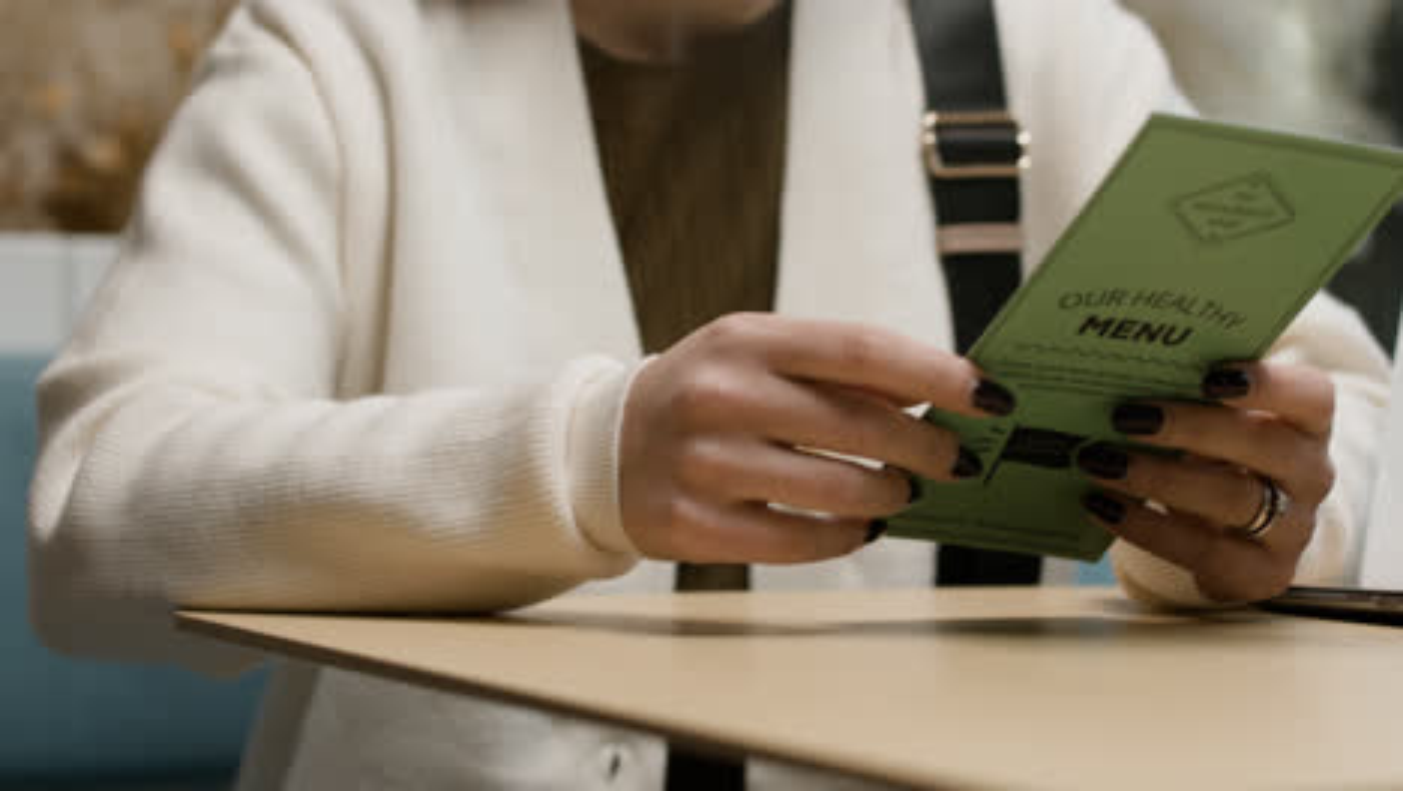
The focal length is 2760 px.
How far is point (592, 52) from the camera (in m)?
1.191
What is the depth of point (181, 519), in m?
0.861
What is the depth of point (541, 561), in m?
0.799
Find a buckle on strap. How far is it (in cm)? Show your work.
Position in the image: (972, 166)
Edges: (921, 139), (1029, 157)
Size in pixels = sqrt((1029 - 921)^2 + (157 - 139)^2) = 109 px
True size: about 4.6 cm
Depth = focal length * true size / size in pixels = 2760 * 4.6 / 109 = 116.5 cm
